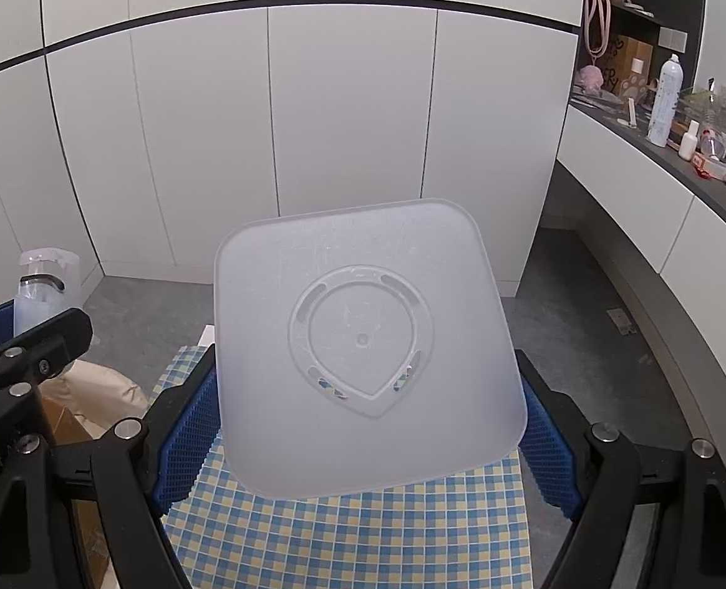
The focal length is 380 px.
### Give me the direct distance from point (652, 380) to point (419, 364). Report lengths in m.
about 1.525 m

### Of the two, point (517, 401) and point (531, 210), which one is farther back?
point (531, 210)

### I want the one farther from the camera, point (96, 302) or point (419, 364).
point (96, 302)

